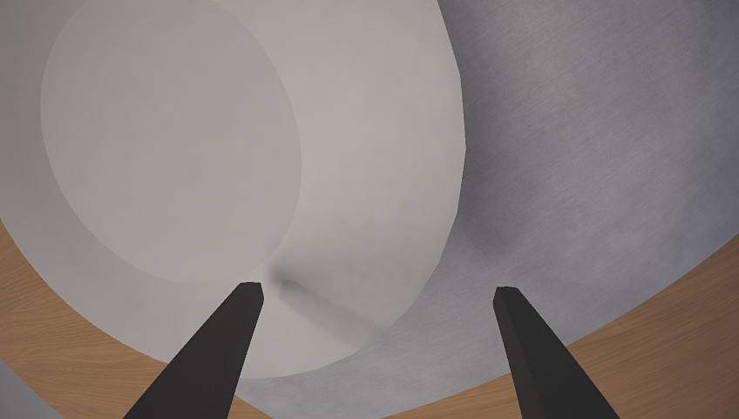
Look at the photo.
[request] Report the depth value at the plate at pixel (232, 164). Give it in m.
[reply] 0.097 m
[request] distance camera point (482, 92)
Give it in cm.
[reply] 8.6 cm
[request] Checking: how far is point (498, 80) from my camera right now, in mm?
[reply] 84 mm
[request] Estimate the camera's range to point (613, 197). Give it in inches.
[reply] 3.9 in
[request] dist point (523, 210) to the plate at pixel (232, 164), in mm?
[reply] 86 mm
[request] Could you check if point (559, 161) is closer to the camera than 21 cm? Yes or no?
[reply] yes
